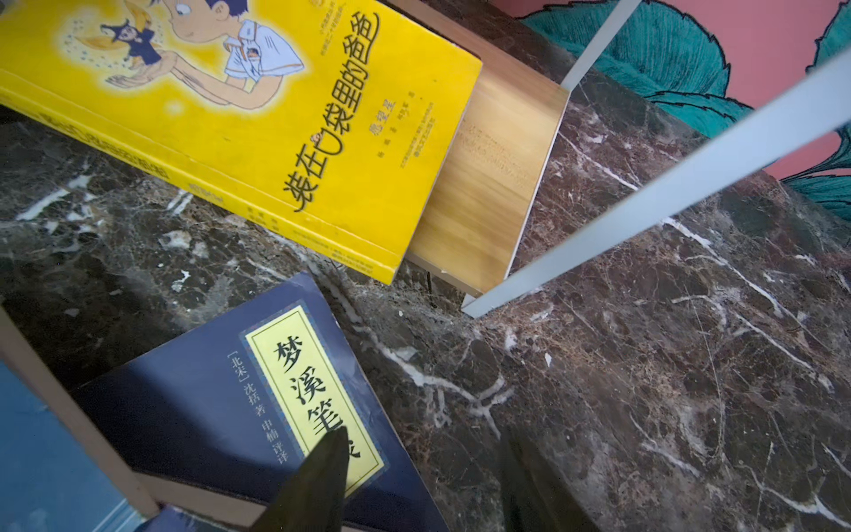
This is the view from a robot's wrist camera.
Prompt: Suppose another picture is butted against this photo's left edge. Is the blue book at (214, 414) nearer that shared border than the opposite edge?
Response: Yes.

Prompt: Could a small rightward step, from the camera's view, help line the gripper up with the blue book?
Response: No.

